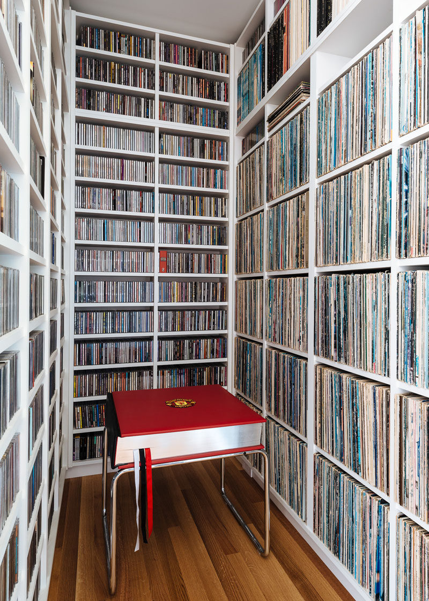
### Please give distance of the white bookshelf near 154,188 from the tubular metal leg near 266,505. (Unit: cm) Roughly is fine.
about 157 centimetres

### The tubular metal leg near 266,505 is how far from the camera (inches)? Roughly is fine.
about 59 inches

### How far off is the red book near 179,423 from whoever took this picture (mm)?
about 1362 millimetres

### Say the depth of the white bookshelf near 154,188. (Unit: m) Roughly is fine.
about 2.29 metres

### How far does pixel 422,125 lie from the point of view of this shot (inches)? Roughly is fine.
about 45 inches

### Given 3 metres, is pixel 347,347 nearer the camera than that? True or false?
true

